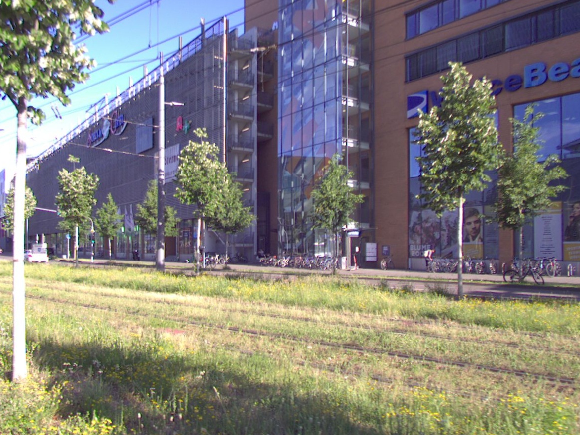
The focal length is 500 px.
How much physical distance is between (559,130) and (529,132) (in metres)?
15.1

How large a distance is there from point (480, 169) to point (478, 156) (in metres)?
0.49

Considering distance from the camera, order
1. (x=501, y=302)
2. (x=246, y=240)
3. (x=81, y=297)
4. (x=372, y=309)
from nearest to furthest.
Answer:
1. (x=372, y=309)
2. (x=501, y=302)
3. (x=81, y=297)
4. (x=246, y=240)

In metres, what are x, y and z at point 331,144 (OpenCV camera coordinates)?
(3.18, -5.53, 39.93)

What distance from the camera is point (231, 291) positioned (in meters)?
15.9

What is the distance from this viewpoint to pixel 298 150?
139ft

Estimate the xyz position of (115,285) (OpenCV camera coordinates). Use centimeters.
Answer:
(-695, 262, 1895)

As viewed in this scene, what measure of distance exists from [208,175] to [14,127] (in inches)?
647

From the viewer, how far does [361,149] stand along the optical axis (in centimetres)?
4093

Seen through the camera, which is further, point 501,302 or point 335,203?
point 335,203

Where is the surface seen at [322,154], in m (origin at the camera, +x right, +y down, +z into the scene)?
(2.48, -4.89, 40.43)

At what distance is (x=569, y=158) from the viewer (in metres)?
31.0

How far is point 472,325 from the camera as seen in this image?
433 inches

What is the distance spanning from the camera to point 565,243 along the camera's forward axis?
31.0m

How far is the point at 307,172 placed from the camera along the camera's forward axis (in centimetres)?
4368

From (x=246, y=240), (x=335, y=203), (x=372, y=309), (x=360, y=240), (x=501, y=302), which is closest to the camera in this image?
(x=372, y=309)

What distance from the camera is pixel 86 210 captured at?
91.6 ft

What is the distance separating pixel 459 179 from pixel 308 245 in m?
29.2

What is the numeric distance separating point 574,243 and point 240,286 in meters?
22.6

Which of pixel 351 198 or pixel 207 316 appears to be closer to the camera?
pixel 207 316

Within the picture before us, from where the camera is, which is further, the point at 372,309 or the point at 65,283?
the point at 65,283

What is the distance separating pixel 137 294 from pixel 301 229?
1032 inches

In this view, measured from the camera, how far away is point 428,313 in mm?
11884
